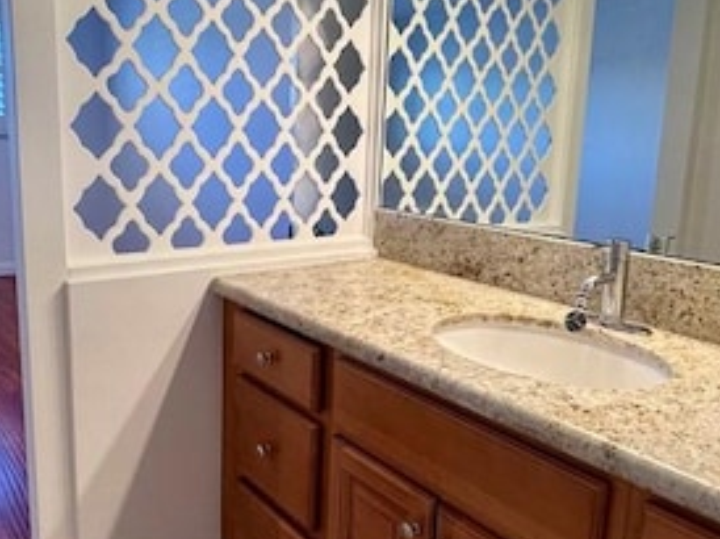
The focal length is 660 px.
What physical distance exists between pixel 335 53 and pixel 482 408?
1.12 metres

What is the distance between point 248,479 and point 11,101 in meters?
1.00

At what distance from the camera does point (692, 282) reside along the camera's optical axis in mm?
1257

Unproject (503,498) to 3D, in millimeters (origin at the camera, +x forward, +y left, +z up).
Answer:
(975, -200, -324)

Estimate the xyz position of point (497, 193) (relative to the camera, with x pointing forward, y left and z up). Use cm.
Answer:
(167, -34, 20)

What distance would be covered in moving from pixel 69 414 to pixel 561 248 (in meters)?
1.14

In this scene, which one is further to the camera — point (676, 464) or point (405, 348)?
point (405, 348)

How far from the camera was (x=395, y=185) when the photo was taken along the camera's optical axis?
185 centimetres

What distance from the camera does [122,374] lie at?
1492 millimetres

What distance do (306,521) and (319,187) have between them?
2.76 ft

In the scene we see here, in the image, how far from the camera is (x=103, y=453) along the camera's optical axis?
4.95ft

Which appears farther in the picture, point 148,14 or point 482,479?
point 148,14

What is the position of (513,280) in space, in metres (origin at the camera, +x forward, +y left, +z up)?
(1.56, -0.35, -0.02)

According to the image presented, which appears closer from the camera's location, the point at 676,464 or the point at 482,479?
the point at 676,464

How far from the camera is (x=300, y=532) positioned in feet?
4.71

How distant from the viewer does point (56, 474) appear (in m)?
1.47

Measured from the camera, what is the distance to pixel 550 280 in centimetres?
148

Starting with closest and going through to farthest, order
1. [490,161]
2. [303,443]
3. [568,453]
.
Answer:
[568,453], [303,443], [490,161]

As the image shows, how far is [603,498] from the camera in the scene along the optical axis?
85 centimetres

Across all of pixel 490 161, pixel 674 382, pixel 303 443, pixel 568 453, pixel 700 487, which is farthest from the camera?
pixel 490 161

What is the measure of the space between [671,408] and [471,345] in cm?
49

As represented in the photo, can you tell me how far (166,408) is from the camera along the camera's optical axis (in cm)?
159

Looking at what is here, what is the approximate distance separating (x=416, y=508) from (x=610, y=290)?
563 millimetres
